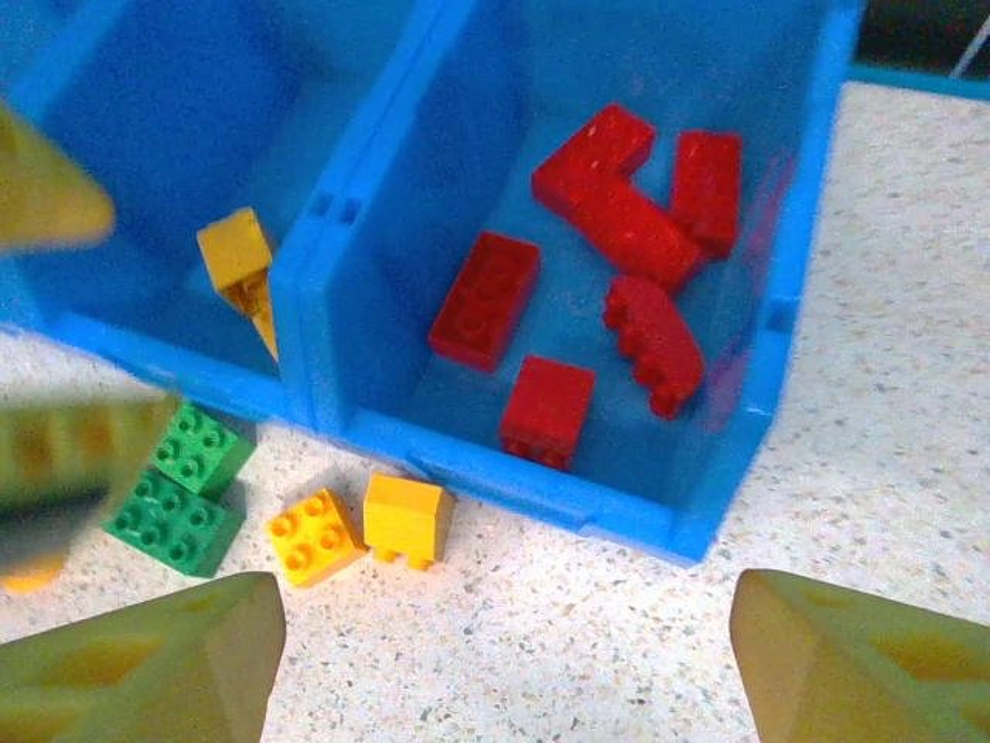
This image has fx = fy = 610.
How much do the fingers need to go left or right to get in line with the yellow brick located at (314, 537)? Use inches. Tell me briefly.
=> My estimate is 3.2 in to the left.
Does the red lego brick located at (489, 294) lie closer than 20 in to the tips of the claw? Yes or no?
=> yes
